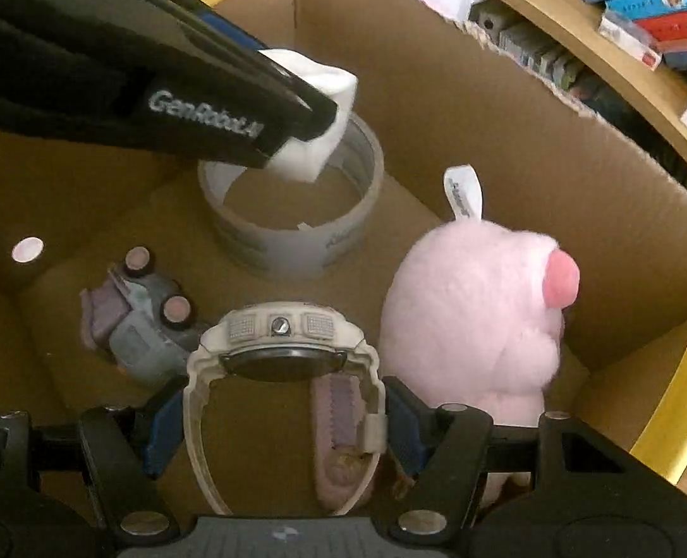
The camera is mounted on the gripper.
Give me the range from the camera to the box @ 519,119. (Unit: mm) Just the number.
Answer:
159
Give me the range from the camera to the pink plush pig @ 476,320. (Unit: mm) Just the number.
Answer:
151
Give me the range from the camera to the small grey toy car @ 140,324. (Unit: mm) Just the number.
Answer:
168
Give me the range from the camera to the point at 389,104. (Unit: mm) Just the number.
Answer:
207
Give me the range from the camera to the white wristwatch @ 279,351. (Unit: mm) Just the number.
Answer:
124
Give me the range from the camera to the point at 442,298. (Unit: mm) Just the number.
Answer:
158
